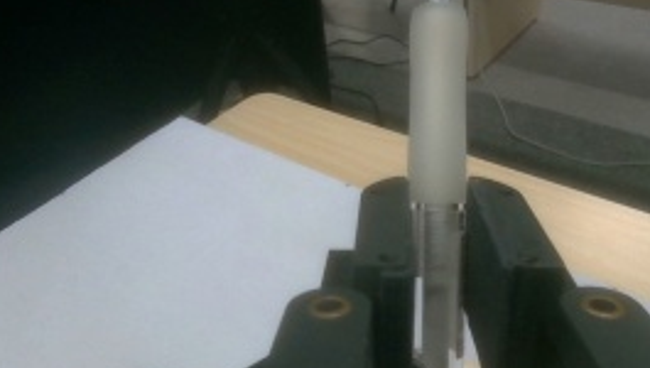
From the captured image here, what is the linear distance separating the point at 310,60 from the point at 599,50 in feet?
4.620

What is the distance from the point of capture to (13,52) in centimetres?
49.6

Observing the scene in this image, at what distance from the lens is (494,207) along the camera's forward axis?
0.274ft

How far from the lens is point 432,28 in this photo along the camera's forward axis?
85mm

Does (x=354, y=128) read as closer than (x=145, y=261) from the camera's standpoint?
No

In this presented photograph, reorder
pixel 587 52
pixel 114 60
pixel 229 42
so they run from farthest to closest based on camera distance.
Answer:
pixel 587 52 > pixel 229 42 > pixel 114 60

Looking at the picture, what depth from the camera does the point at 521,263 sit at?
68mm

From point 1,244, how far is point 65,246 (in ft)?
0.167

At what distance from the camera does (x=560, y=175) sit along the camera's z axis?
1380 millimetres

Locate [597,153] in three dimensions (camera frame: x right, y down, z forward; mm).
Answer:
(768, -86, 1423)

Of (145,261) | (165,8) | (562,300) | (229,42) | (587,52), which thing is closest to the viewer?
(562,300)

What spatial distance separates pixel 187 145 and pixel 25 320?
0.186 m

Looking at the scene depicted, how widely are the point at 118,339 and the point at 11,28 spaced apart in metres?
0.314

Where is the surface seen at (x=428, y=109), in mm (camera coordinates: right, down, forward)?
(17, -12, 85)

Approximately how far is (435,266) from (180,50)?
0.629 m

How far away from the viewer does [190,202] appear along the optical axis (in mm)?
423

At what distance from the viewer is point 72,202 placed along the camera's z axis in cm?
44.5

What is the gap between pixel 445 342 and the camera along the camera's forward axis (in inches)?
3.32

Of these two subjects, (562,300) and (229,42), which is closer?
(562,300)

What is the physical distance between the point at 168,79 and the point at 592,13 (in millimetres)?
1986

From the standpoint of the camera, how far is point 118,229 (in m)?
0.410

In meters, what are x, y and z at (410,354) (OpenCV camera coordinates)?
(0.012, 0.023, 0.072)

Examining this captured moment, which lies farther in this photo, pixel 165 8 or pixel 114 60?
pixel 165 8
